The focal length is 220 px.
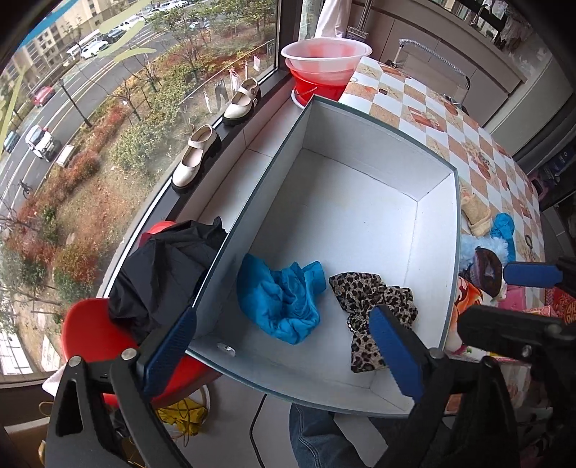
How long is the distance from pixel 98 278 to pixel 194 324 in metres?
0.944

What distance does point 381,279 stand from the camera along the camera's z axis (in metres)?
0.237

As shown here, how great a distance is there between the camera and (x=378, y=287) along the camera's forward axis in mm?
210

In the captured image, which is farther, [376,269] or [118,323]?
[118,323]

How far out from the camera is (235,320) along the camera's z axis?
0.746 ft

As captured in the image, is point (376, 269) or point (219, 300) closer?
point (219, 300)

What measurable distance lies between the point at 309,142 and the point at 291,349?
26.8 centimetres

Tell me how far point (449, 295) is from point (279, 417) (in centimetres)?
80.5

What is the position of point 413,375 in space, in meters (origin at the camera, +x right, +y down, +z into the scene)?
(0.049, 0.048, 0.061)

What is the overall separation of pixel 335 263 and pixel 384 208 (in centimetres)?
11.1

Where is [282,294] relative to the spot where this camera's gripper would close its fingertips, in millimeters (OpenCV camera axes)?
(0, 11, 72)

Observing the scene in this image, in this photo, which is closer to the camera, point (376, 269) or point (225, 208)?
point (376, 269)

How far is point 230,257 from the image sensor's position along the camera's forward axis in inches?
7.00

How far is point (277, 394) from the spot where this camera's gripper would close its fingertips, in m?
0.067

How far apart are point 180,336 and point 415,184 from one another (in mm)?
322

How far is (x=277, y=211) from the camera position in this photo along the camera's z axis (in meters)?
0.270

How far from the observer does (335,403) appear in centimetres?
13.6

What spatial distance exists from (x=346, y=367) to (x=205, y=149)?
0.700m

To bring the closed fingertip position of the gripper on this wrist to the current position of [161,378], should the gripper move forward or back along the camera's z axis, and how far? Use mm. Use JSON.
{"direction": "back", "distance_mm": 65}

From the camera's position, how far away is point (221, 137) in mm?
742

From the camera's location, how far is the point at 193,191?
27.93 inches

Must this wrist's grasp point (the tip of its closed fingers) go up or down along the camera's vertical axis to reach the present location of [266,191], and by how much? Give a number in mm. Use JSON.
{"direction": "up", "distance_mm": 86}

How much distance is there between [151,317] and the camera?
1.211 ft

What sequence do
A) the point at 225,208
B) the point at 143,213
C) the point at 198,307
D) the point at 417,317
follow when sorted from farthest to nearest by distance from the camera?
the point at 225,208, the point at 143,213, the point at 417,317, the point at 198,307

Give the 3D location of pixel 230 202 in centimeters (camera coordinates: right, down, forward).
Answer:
(-21.0, -17.5, 86.9)

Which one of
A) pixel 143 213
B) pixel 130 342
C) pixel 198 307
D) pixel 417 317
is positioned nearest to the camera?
pixel 198 307

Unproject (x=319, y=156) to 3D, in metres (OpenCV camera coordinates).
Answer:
(0.054, -0.129, 0.299)
